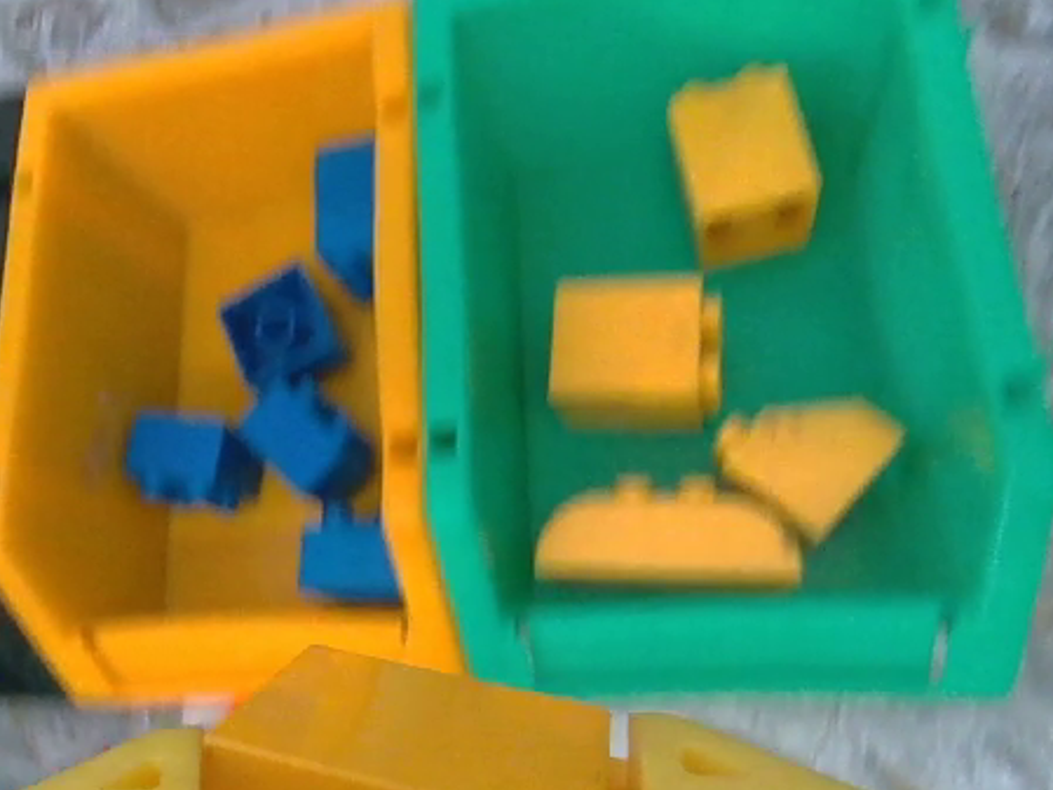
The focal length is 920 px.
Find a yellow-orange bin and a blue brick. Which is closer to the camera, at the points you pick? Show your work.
Yellow-orange bin: pixel (165, 165), depth ≈ 29.6 cm
Blue brick: pixel (296, 430), depth ≈ 26.4 cm
Depths: 26.4 < 29.6
Closer to the camera: blue brick
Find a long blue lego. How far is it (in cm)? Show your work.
Position in the image: (343, 169)
Edge pixels: (344, 146), (344, 284)
Apparent size = 284 - 146 = 138 px
Actual size ≈ 4.3 cm
Depth = focal length · actual size / apparent size = 920 · 4.3 / 138 = 28.7 cm
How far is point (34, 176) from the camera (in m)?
0.260
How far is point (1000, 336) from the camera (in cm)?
17.4
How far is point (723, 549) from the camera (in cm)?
21.9
